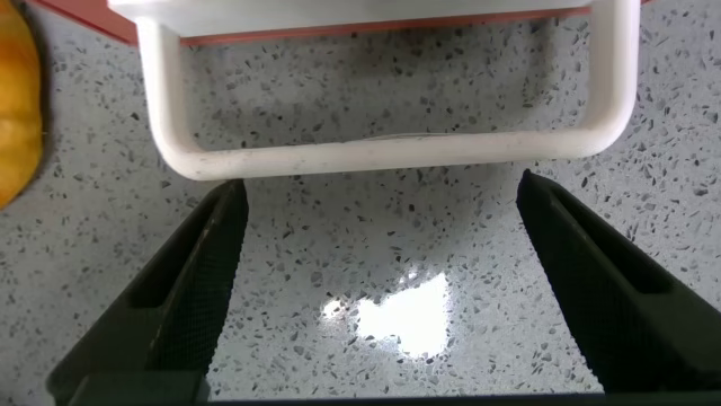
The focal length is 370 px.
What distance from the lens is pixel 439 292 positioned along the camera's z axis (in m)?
0.162

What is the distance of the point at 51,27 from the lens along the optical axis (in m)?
0.152

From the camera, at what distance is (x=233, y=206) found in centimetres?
10.6

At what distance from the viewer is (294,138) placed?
0.155 metres

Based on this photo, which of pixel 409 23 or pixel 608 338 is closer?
pixel 608 338

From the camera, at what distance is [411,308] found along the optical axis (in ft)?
0.537

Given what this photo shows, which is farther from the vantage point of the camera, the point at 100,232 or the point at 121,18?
the point at 100,232

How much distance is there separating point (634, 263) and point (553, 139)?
0.147 ft

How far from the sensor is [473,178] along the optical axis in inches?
6.13

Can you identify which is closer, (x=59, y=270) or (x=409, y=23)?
(x=409, y=23)

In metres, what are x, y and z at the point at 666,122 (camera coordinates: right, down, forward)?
(0.131, -0.033, 0.151)

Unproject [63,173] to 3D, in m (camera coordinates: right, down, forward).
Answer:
(-0.128, -0.013, 0.159)

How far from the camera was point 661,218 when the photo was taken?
0.156 meters

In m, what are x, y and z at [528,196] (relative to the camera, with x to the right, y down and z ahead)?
(0.054, -0.002, 0.112)

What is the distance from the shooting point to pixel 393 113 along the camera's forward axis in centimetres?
15.3

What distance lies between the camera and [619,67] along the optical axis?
0.106 metres

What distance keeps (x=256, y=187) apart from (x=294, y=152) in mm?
51

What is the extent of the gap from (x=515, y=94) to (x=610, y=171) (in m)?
0.053

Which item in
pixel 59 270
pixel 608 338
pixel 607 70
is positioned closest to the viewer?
pixel 608 338

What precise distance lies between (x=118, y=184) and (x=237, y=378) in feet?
0.339

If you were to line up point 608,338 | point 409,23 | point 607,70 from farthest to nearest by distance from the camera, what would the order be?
point 409,23, point 607,70, point 608,338

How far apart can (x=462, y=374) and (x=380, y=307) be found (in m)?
0.050
